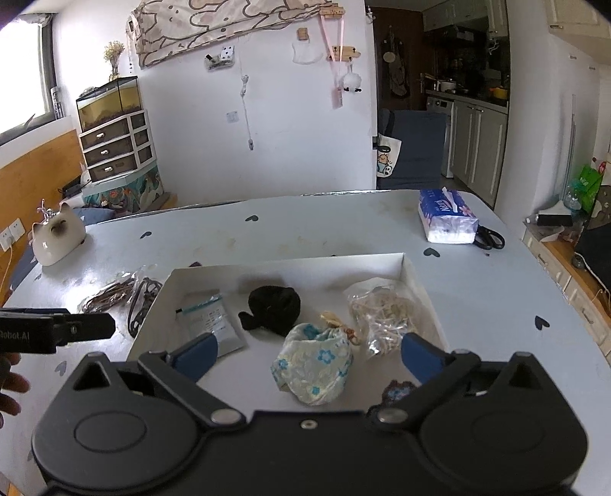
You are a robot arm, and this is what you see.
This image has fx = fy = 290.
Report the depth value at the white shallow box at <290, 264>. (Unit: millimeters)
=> 364
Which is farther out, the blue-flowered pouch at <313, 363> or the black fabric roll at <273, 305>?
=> black fabric roll
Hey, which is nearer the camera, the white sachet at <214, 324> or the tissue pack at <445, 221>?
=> white sachet
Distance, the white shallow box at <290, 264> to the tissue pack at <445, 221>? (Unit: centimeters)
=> 26.4
